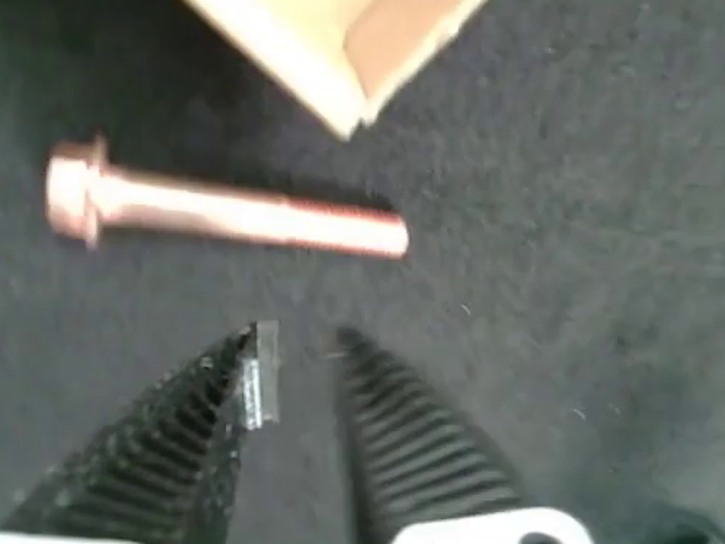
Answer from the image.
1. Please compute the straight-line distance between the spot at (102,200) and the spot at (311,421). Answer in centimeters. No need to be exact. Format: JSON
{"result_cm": 7}
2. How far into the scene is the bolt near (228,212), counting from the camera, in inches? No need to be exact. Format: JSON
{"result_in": 5}
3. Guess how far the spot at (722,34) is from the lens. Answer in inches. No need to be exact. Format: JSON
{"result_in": 5}
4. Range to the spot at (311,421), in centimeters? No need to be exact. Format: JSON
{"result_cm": 17}
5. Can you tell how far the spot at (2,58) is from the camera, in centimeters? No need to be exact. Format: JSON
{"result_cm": 12}
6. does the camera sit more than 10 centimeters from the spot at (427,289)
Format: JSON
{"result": true}
